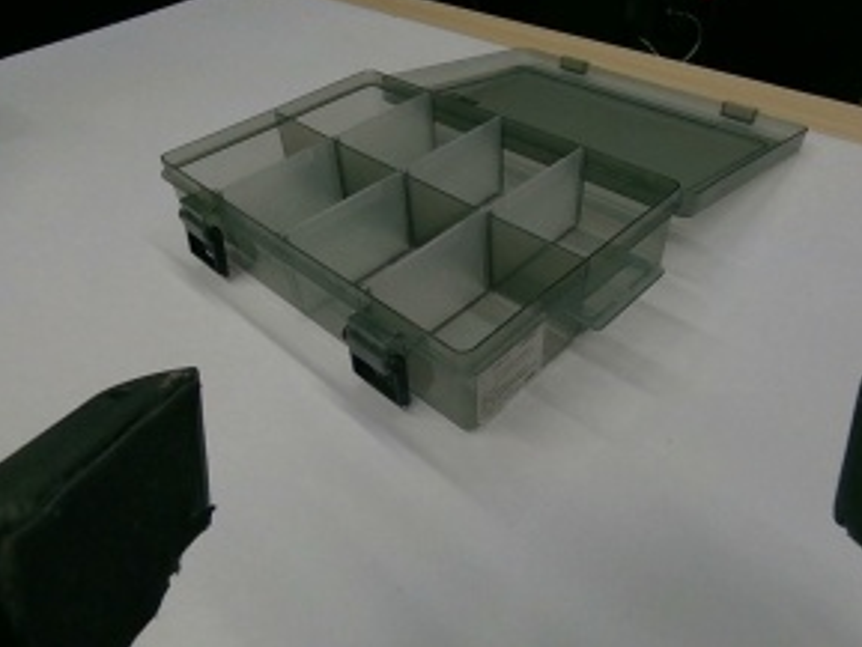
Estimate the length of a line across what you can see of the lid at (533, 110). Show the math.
True size: about 20.4 cm
Opposite edges: (401, 74), (758, 171)
Size in pixels = sqrt((758 - 401)^2 + (171 - 74)^2) = 370 px
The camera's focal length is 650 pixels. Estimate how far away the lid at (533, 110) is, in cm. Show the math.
Depth = focal length * true size / size in pixels = 650 * 20.4 / 370 = 35.8 cm
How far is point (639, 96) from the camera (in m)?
0.398
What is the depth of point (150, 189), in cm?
36.4
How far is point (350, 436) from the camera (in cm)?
23.0
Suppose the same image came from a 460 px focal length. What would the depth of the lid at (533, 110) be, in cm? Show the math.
Depth = focal length * true size / size in pixels = 460 * 20.4 / 370 = 25.4 cm
